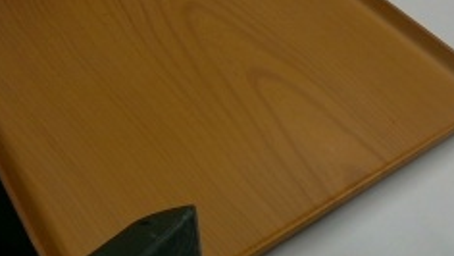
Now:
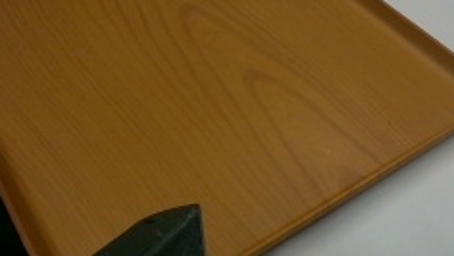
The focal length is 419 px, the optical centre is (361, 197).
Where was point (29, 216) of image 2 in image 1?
[34, 212]
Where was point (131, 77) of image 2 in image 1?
[135, 74]
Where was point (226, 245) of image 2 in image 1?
[231, 241]
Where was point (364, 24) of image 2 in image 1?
[367, 22]
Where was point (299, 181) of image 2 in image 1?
[303, 179]
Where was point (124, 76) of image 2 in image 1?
[127, 72]
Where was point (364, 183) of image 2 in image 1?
[369, 181]
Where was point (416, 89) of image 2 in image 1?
[419, 87]
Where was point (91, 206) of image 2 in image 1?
[96, 202]
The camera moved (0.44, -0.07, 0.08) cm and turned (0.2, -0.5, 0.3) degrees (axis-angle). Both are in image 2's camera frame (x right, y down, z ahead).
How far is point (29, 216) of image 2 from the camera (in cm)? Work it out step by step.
Same point in image 1: (34, 212)
Lens distortion: small
Corrected for the turn = (34, 212) rotated by (-0.2, 0.5, -0.3) degrees = (40, 215)
Shift in x = 40 − 29 = 11 px
Pixels from centre = 40 − 361 = -321 px
Depth = (focal length × move right − pixels from centre × move ahead) / shift = (419 × 0.44 − (-321) × 0.08) / 11 = (184.36 − (-25.68)) / 11 = 210.04 / 11 = 19.1 cm
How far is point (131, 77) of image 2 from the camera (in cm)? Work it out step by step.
Same point in image 1: (135, 74)
Lens distortion: small
Corrected for the turn = (135, 74) rotated by (-0.2, 0.5, -0.3) degrees = (139, 77)
Shift in x = 139 − 131 = 8 px, too small to triangulate
Depth by eye ≈ 25.6 cm
